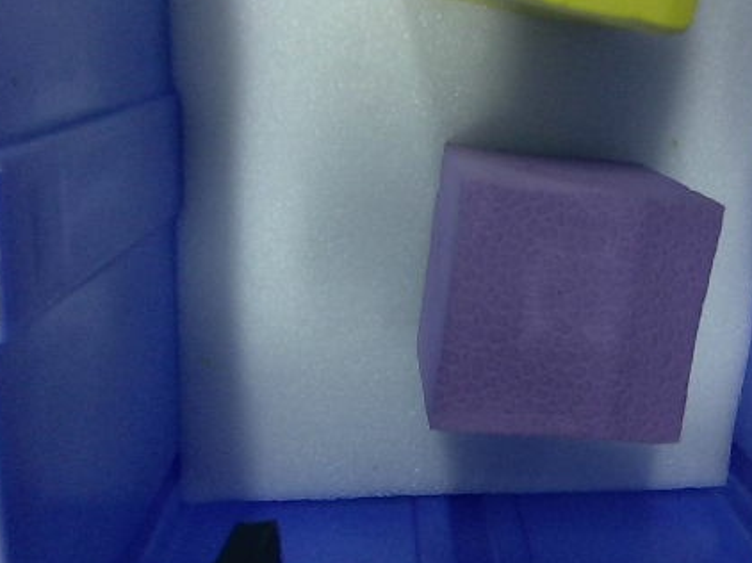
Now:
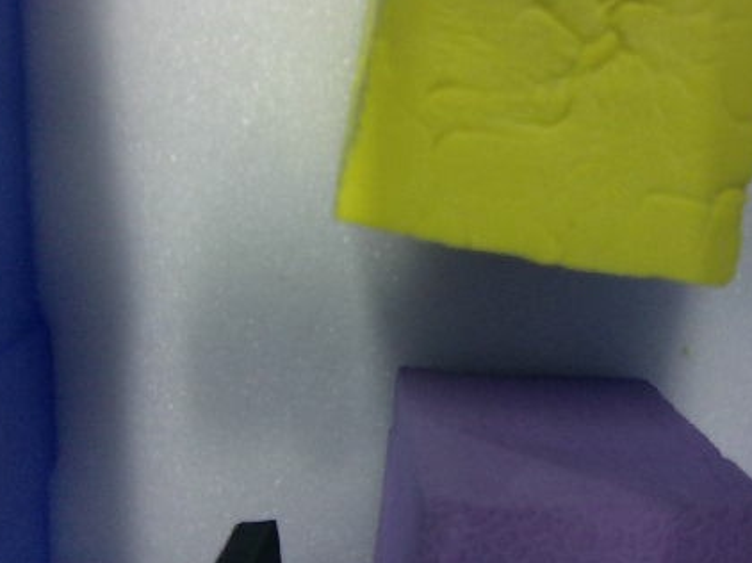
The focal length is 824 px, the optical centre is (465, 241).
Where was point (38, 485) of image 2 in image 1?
[170, 215]
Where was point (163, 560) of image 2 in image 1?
[259, 288]
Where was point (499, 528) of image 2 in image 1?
[517, 205]
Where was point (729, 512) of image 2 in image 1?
[687, 207]
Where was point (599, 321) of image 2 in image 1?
[606, 115]
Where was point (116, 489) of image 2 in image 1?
[225, 228]
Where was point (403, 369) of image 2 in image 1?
[448, 144]
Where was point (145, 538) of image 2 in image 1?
[246, 270]
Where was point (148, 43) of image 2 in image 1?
out of view
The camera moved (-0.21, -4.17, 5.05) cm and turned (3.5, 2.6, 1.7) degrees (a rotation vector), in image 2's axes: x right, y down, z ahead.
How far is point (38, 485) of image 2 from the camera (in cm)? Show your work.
Match in image 1: (170, 215)
Lens distortion: small
With the camera's turn undone = (170, 215) rotated by (-3.5, -2.6, -1.7) degrees = (127, 275)
Shift in y = 275 - 485 = -210 px
Pixels from centre = 275 - 241 = 34 px
Depth = (focal length * move down - pixels from centre * move ahead) / shift = (824 * (-4.17) - 34 * 5.05) / (-210) = (-3436.08 - 171.7) / (-210) = -3607.78 / (-210) = 17.2 cm
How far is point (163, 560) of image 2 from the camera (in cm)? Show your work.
Match in image 1: (259, 288)
Lens distortion: small
With the camera's turn undone = (259, 288) rotated by (-3.5, -2.6, -1.7) degrees = (220, 346)
Shift in y = 346 - 560 = -214 px
Pixels from centre = 346 - 241 = 105 px
Depth = (focal length * move down - pixels from centre * move ahead) / shift = (824 * (-4.17) - 105 * 5.05) / (-214) = (-3436.08 - 530.25) / (-214) = -3966.33 / (-214) = 18.5 cm
